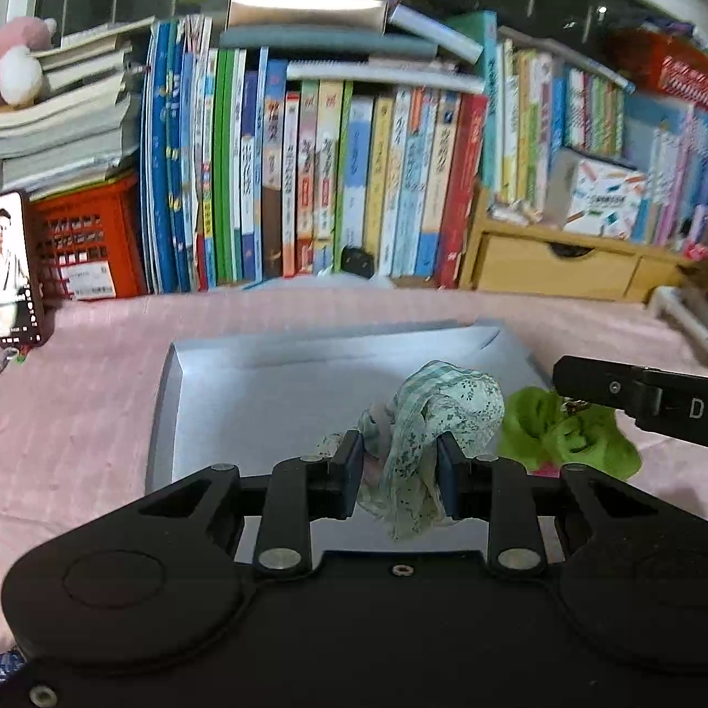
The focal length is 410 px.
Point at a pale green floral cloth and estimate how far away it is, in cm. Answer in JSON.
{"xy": [437, 418], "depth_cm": 13.8}
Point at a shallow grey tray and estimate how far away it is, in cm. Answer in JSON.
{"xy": [229, 391], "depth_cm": 29.7}
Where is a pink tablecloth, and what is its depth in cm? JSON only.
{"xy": [77, 412], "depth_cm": 25.0}
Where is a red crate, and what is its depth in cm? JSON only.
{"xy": [93, 238], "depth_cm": 32.2}
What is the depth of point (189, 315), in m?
0.367
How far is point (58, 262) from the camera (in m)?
0.321
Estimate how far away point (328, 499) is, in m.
0.095
